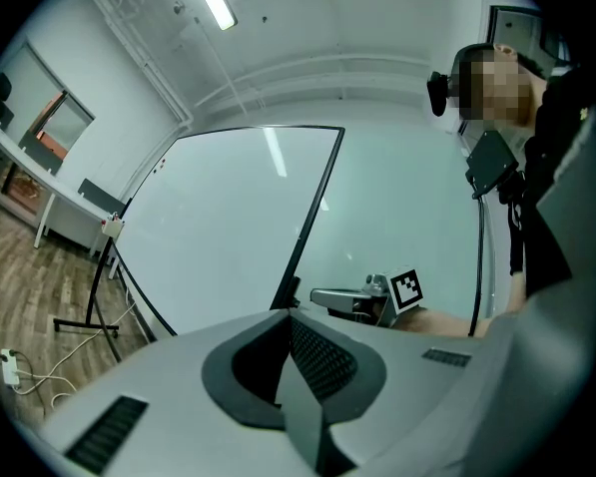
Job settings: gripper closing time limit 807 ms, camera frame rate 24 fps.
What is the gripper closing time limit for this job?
The gripper closing time limit is 807 ms.
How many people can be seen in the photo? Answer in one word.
One
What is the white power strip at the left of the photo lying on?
the wooden floor
From the camera, how far is the whiteboard at column 220, row 220?
approximately 17.5 inches
Which is at a greater distance from the camera, the spot at column 157, row 145 or the spot at column 269, row 183?
the spot at column 157, row 145
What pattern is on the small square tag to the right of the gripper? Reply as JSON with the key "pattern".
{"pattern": "black and white blocky squares"}
